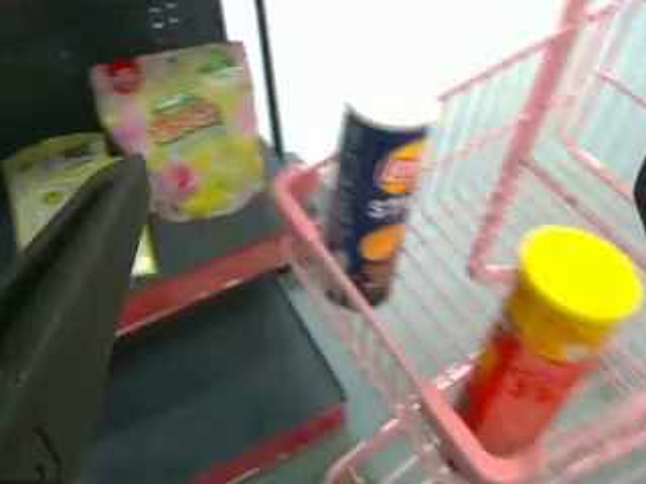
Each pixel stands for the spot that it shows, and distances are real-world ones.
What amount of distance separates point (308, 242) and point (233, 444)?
62.3cm

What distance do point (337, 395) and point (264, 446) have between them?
137 millimetres

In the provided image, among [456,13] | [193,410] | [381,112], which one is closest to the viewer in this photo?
[381,112]

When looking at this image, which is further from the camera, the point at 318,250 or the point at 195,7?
the point at 195,7

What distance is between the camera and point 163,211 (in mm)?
823

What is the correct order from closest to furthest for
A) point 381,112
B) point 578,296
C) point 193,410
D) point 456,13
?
1. point 578,296
2. point 381,112
3. point 193,410
4. point 456,13

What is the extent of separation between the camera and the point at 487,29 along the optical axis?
2.00m

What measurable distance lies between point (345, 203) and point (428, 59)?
1.52 m

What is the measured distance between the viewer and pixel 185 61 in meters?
0.74

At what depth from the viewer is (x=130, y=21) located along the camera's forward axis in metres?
0.87

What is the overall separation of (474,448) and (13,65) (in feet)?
2.35

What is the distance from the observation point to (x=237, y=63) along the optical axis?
0.74 m

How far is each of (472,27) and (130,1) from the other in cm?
139.5

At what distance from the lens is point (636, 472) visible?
40.94 inches

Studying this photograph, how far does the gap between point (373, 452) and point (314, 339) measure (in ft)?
0.79

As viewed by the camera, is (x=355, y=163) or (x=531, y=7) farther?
(x=531, y=7)

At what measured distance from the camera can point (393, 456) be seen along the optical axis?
1.08 meters

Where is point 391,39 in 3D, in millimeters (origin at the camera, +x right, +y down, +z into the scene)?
(208, -600, 1982)

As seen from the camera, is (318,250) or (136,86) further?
(136,86)

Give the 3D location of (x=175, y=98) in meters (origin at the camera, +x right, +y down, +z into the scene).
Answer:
(-0.160, -0.157, 0.741)

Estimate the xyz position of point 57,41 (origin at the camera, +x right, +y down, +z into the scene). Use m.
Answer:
(-0.329, -0.250, 0.843)

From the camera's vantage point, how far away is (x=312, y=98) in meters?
1.82

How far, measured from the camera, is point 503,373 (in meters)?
0.40
